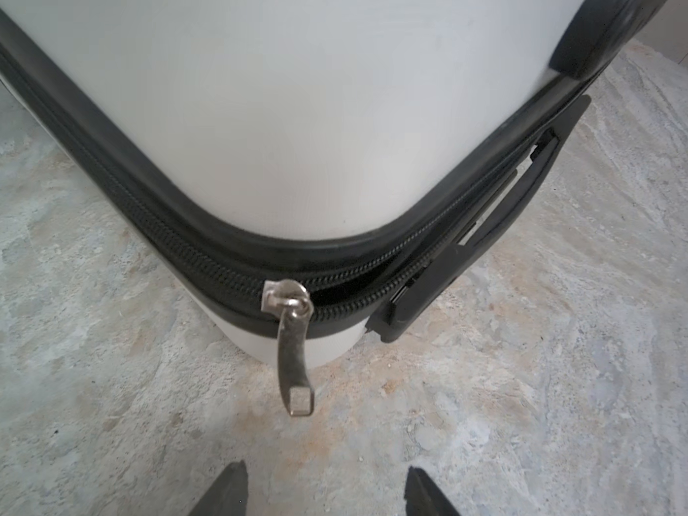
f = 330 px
With point column 466, row 411 set to zero depth, point column 629, row 359 sits at 3.3 centimeters.
The distance of point column 625, row 301 from point column 466, row 411 is about 15.5 centimeters.
The z-distance from the camera to point column 575, row 35 is 10.0 centimeters.
In this photo, of point column 625, row 301 and point column 325, row 465, the one closer to the camera is point column 325, row 465.
Between point column 533, row 269 and point column 492, row 82, the one that lies farther from the camera is point column 533, row 269.
